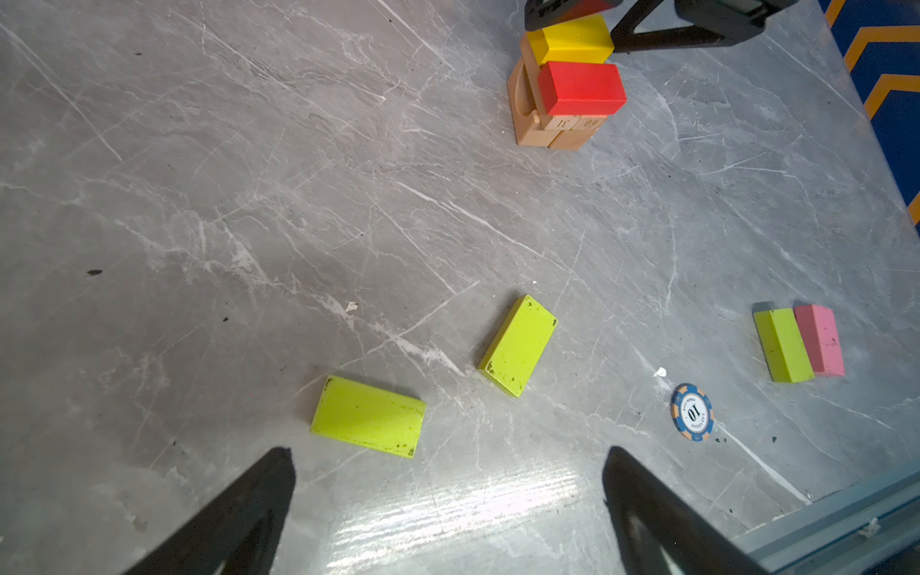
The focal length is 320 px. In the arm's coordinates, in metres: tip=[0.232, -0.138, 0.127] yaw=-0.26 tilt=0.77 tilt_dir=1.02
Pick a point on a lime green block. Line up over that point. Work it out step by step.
Lime green block: at (368, 416)
Spot straight below the gripper: (398, 422)
Gap right in the image ≈ -0.018 m
Gap up in the image ≈ 0.004 m
Image right, in the arm's axes = (cos(yaw), sin(yaw)) = (cos(-0.26), sin(-0.26)) = (0.966, -0.257)
Image up, in the arm's axes = (-sin(yaw), cos(yaw)) = (0.257, 0.966)
Move = gap right × image right + gap up × image up = -0.018 × (0.966, -0.257) + 0.004 × (0.257, 0.966) = (-0.016, 0.008) m
Target = tip + move = (0.232, -0.138) + (-0.016, 0.008) = (0.216, -0.130) m
Length of the move = √((-0.016)² + 0.008²) = 0.018 m
Already lined up (within 0.02 m)? 0.018 < 0.02, so yes
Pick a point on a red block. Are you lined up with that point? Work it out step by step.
Red block: at (582, 86)
Spot straight below the gripper: (398, 422)
Gap right in the image ≈ 0.113 m
Gap up in the image ≈ 0.206 m
Image right, in the arm's axes = (cos(yaw), sin(yaw)) = (cos(-0.26), sin(-0.26)) = (0.966, -0.257)
Image up, in the arm's axes = (-sin(yaw), cos(yaw)) = (0.257, 0.966)
Move = gap right × image right + gap up × image up = 0.113 × (0.966, -0.257) + 0.206 × (0.257, 0.966) = (0.162, 0.170) m
Target = tip + move = (0.232, -0.138) + (0.162, 0.170) = (0.394, 0.032) m
Length of the move = √(0.162² + 0.170²) = 0.235 m
Lined up (within 0.02 m)? 0.235 ≥ 0.02, so no
